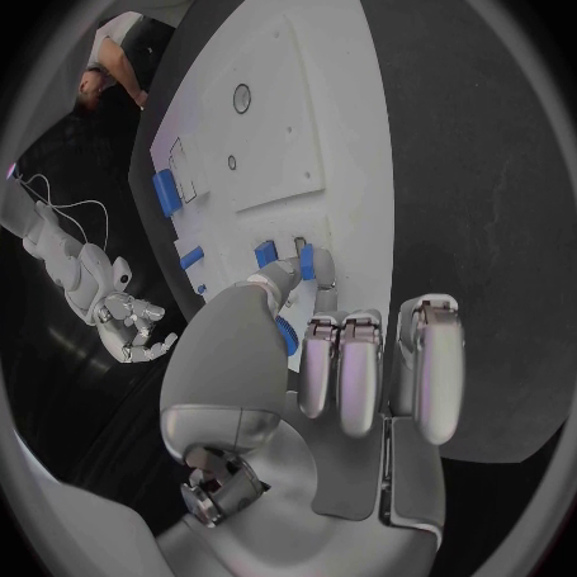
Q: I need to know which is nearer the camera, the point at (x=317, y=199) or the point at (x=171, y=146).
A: point at (x=317, y=199)
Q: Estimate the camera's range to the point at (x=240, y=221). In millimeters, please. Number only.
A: 187
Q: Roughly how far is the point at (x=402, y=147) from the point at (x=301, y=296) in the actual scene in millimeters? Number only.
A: 143
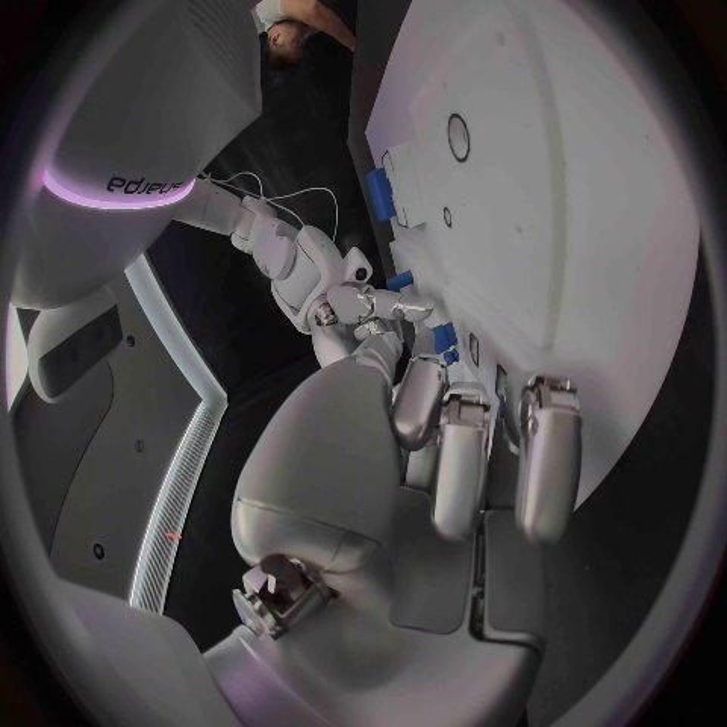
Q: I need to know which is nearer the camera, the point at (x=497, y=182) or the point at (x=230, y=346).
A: point at (x=497, y=182)
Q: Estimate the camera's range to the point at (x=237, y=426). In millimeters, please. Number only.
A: 1370
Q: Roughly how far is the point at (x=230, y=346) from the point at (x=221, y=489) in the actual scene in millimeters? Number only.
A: 944
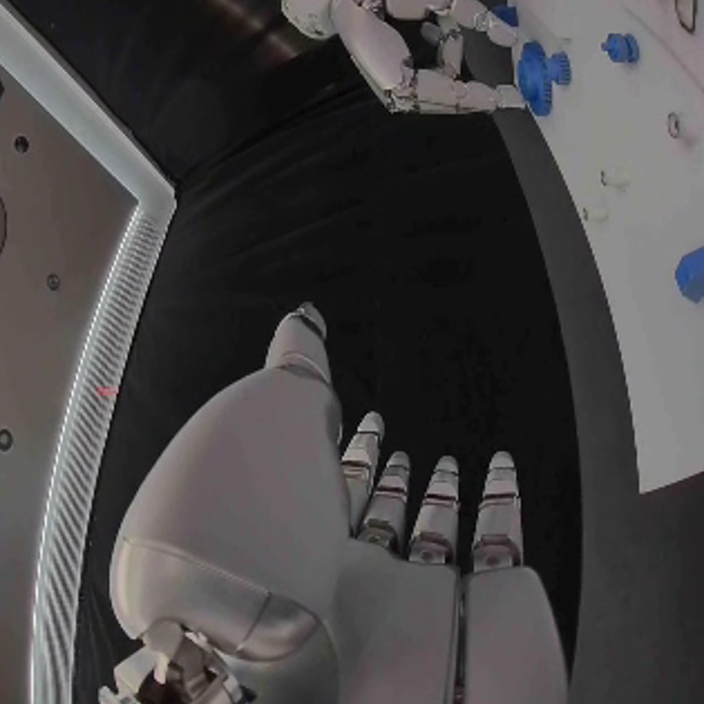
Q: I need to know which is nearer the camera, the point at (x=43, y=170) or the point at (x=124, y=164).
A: point at (x=43, y=170)
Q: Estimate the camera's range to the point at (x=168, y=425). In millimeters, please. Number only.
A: 917
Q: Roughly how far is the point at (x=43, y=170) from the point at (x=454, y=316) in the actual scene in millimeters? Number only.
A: 1824
